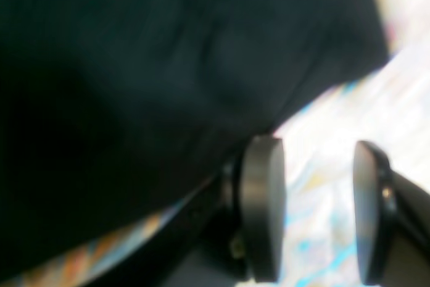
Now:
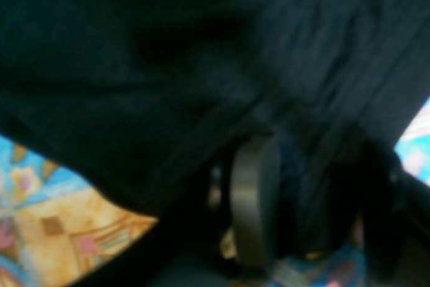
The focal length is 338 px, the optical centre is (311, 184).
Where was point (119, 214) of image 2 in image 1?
hidden
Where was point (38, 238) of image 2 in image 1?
out of view
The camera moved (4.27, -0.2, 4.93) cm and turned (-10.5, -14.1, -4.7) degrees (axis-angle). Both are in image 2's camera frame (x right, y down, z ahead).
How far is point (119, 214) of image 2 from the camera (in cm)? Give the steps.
Same point in image 1: hidden, so can't triangulate
Estimated depth ≈ 12.8 cm
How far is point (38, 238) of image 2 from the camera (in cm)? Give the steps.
Same point in image 1: out of view, so can't triangulate
Estimated depth ≈ 13.2 cm
